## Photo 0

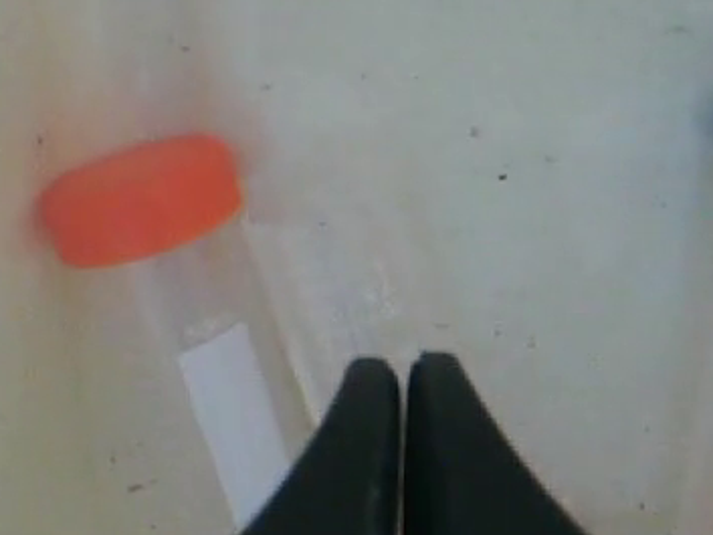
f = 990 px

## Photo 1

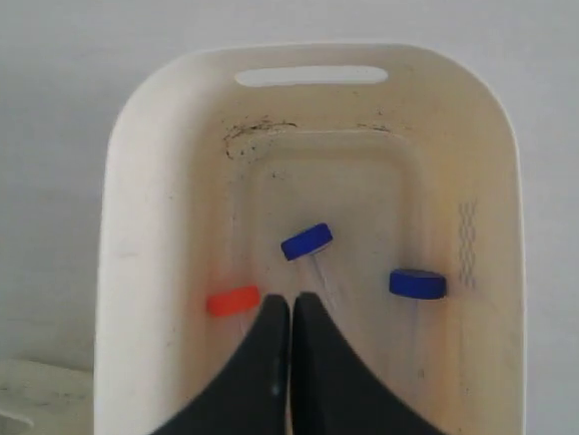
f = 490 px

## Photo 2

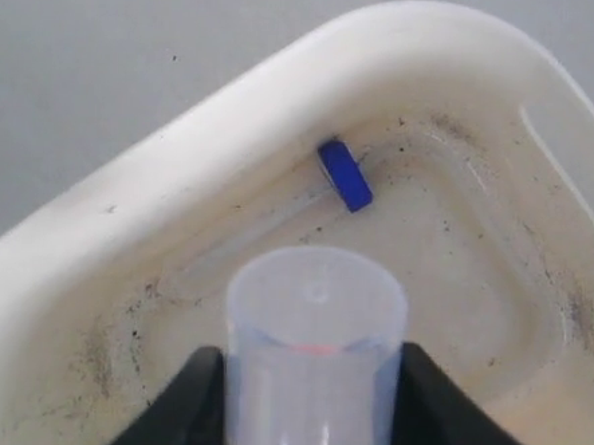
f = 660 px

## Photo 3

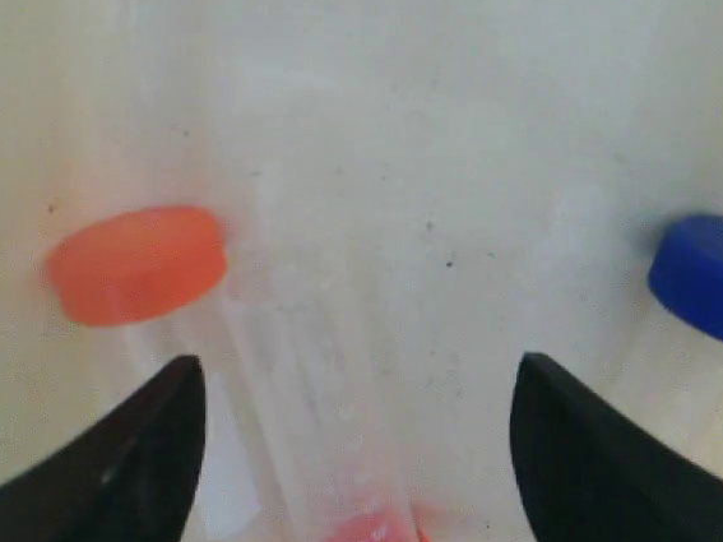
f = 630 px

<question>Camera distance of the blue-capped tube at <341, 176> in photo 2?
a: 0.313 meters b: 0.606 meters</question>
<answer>a</answer>
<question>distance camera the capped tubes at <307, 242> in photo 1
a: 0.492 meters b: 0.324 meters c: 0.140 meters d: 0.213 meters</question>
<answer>b</answer>
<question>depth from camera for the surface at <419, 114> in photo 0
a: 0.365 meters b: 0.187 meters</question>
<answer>b</answer>
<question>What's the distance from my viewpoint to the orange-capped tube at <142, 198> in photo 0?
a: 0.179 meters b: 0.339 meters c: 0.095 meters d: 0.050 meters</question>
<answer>a</answer>
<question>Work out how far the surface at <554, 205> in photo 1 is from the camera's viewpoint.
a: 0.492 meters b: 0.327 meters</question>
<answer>b</answer>
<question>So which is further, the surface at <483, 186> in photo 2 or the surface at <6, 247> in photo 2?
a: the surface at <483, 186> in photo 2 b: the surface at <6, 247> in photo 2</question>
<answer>a</answer>
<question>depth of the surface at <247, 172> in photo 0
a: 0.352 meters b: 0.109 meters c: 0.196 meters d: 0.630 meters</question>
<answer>c</answer>
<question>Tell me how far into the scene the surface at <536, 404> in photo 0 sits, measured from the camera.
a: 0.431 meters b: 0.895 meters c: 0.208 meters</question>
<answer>c</answer>
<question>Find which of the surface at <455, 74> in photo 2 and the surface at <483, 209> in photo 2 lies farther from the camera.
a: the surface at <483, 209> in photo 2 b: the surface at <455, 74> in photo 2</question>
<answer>a</answer>
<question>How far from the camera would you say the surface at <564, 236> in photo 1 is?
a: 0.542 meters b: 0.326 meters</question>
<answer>b</answer>
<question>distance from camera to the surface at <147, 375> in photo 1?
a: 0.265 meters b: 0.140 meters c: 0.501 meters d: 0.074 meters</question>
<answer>a</answer>
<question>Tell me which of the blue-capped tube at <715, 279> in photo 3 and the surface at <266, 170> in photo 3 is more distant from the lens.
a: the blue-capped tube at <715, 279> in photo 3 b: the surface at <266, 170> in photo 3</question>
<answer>b</answer>
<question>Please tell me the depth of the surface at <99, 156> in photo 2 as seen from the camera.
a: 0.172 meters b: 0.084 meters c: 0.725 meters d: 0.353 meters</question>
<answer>d</answer>
